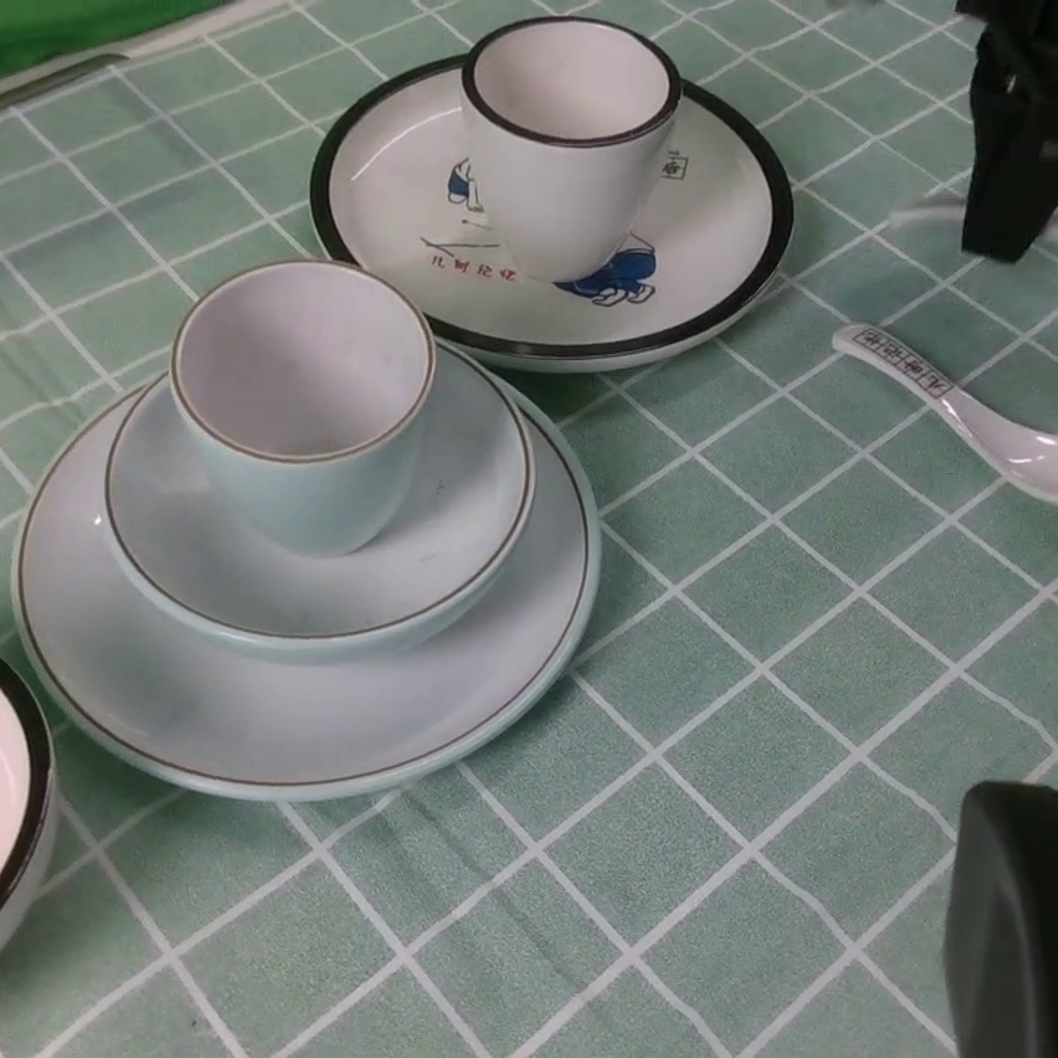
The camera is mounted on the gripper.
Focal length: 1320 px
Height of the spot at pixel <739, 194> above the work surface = 1.5cm
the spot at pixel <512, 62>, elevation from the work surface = 7.6cm
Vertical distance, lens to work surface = 35.4cm
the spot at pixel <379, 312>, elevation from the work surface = 8.3cm
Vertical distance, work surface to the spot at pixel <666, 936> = 0.0cm
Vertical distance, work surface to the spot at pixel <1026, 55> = 11.8cm
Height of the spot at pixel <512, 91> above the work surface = 7.0cm
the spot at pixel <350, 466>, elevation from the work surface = 8.1cm
